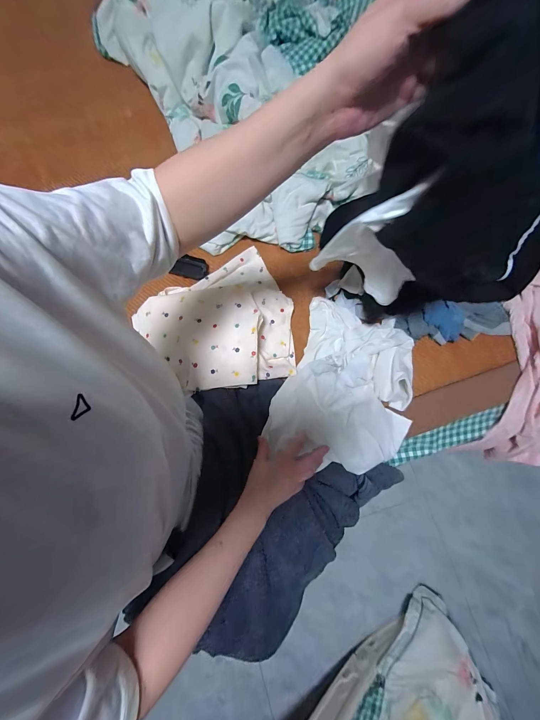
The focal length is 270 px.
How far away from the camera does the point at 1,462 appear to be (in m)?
0.17

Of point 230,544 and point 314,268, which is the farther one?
point 314,268

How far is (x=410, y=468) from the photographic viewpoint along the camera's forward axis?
109.6cm

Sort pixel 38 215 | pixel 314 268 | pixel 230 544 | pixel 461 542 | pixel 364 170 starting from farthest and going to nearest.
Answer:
pixel 461 542, pixel 364 170, pixel 314 268, pixel 230 544, pixel 38 215

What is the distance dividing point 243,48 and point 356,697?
1778mm

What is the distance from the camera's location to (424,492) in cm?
106.0

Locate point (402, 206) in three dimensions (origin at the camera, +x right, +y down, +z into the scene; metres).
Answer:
(0.155, -0.179, 0.311)

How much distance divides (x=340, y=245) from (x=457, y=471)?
3.596 feet

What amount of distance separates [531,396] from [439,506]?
0.68 meters

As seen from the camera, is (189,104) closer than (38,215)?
No

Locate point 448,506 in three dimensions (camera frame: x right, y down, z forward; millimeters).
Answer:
(682, 561, 1019)

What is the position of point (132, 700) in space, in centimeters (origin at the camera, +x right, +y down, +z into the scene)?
(-13.5, 33.5, 26.2)

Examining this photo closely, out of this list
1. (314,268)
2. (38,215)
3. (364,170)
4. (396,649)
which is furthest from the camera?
(396,649)

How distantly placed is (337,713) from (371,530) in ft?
1.61

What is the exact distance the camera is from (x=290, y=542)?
1.587ft

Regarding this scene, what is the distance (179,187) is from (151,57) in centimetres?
74.4

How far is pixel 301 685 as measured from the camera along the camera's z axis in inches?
35.31

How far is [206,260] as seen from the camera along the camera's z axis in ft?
2.25

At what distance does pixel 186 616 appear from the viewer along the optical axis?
319 millimetres

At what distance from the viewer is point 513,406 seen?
59.1 cm

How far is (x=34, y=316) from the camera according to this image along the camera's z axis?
8.26 inches

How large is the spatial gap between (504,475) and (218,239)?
1.30 m
